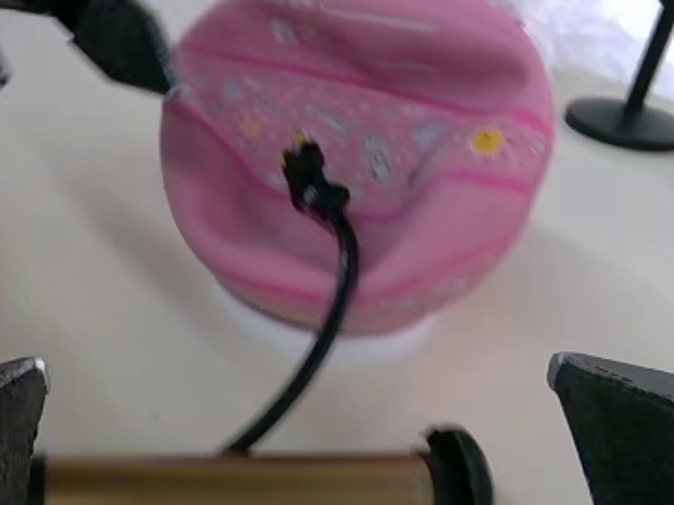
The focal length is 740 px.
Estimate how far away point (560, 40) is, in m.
0.635
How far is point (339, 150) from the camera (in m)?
0.344
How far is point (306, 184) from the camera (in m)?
0.321
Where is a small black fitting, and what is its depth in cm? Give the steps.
Pixel: (457, 461)
Endpoints: (436, 492), (492, 491)
Size in the image = sqrt((492 - 436)**2 + (492 - 491)**2) = 56 px
Real size ~ 1.9 cm
Depth = focal length * real size / size in the image = 740 * 1.9 / 56 = 25.1 cm
